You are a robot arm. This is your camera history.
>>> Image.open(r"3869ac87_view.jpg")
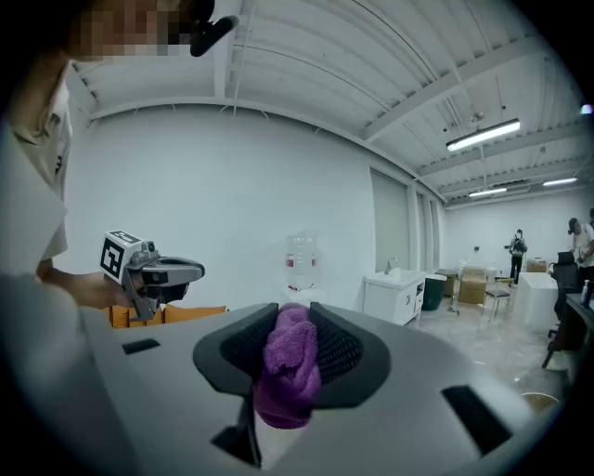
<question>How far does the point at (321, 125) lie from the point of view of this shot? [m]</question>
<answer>approximately 1.51 m</answer>
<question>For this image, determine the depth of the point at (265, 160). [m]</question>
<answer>approximately 1.38 m</answer>
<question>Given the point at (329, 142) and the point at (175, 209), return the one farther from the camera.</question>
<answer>the point at (329, 142)</answer>
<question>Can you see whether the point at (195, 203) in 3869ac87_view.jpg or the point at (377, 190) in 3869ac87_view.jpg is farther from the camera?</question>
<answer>the point at (377, 190) in 3869ac87_view.jpg</answer>
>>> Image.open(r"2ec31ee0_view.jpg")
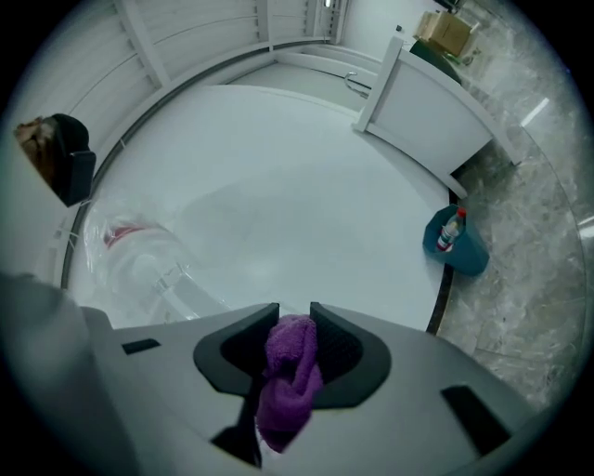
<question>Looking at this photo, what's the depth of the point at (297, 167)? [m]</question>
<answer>approximately 0.59 m</answer>
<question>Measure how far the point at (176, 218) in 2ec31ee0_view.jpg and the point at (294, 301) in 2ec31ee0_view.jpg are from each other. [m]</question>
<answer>approximately 0.62 m</answer>
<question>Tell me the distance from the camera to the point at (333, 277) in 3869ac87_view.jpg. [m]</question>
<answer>approximately 1.62 m</answer>
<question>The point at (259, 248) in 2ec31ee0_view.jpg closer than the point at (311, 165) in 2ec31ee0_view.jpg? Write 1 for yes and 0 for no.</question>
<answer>1</answer>
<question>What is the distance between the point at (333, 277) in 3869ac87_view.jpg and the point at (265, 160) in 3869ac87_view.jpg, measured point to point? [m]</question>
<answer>approximately 1.54 m</answer>
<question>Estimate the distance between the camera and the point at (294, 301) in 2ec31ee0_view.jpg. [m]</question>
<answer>approximately 0.45 m</answer>
